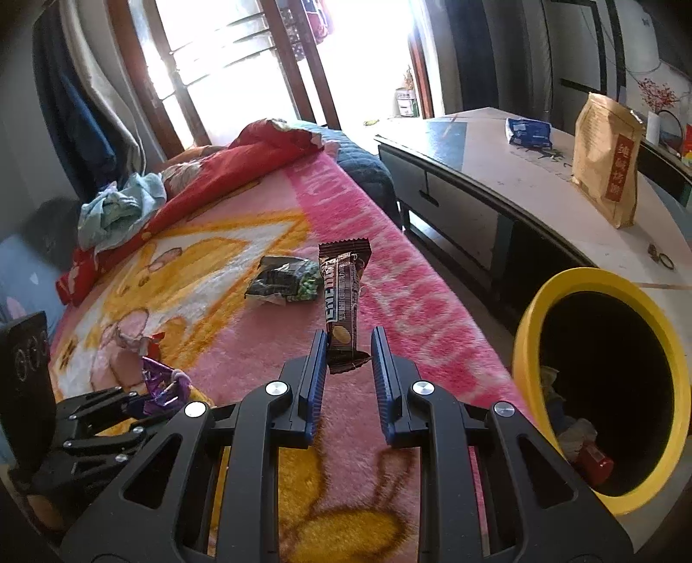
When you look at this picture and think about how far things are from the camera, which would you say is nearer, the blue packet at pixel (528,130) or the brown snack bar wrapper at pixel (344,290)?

brown snack bar wrapper

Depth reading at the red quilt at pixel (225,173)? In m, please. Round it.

0.46

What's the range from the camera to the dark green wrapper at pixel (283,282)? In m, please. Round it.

0.23

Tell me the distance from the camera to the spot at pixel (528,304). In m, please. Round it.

0.54

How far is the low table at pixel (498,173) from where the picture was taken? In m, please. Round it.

0.55

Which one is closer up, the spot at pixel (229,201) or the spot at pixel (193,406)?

spot at pixel (193,406)

